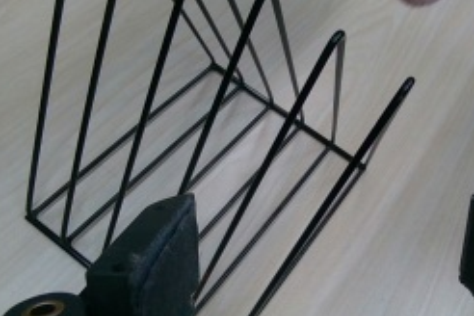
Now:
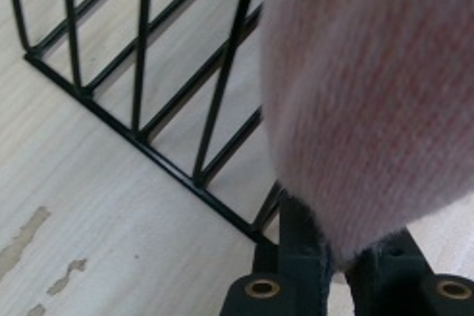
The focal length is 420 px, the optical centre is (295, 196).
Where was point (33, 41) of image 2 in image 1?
[34, 205]
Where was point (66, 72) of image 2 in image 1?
[56, 223]
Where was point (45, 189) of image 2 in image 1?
hidden
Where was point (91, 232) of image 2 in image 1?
out of view
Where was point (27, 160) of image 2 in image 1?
[19, 287]
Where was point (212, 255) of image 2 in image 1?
out of view
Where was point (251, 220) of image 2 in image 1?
out of view
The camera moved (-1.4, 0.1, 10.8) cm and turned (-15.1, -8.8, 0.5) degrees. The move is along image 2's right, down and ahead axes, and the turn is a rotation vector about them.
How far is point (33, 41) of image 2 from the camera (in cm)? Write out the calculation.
Same point in image 1: (34, 205)
Lens distortion: small
Without the rotation = (34, 205) rotated by (15.1, 8.8, -0.5) degrees = (110, 98)
Shift in x = 110 - 33 = 77 px
Pixels from centre = 110 - 295 = -185 px
Depth = (focal length * move right - pixels from centre * move ahead) / shift = (420 * (-1.4) - (-185) * 10.8) / 77 = (-588 - (-1998)) / 77 = 1410 / 77 = 18.3 cm
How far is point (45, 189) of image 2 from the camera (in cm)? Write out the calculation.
Same point in image 1: hidden, so can't triangulate
Depth by eye: about 17.4 cm
